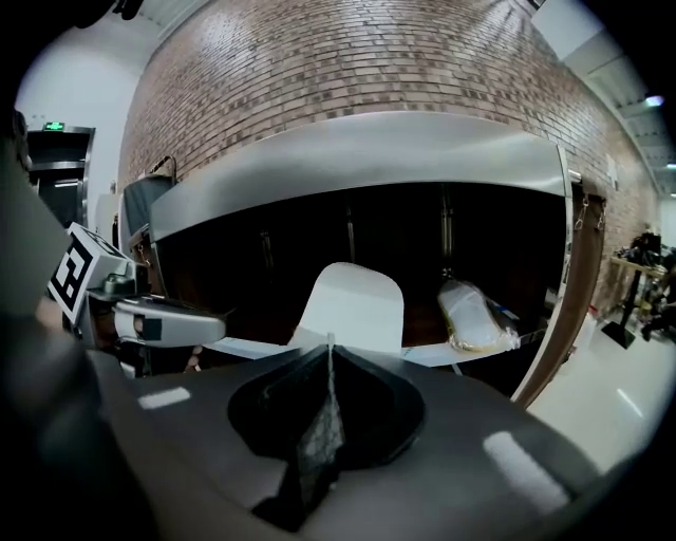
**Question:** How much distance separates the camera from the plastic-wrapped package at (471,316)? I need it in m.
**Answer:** 0.222 m.

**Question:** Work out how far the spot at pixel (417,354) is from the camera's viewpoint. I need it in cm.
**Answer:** 20.9 cm.

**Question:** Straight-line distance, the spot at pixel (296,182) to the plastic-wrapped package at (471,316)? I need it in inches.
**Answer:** 13.2 in.

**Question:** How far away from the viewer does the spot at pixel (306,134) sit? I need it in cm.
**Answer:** 13.6 cm.

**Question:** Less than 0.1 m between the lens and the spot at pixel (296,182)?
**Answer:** Nope.

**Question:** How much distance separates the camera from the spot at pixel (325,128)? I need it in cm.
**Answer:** 13.2 cm.

